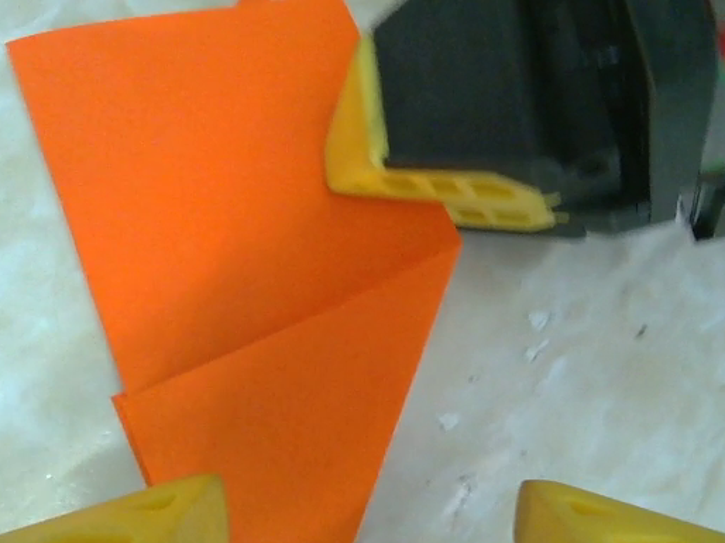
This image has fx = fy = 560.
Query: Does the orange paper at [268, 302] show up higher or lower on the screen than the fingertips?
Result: higher
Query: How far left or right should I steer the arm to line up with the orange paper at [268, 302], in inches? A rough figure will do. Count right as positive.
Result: -1
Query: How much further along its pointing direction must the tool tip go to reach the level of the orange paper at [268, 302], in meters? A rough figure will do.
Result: 0.07
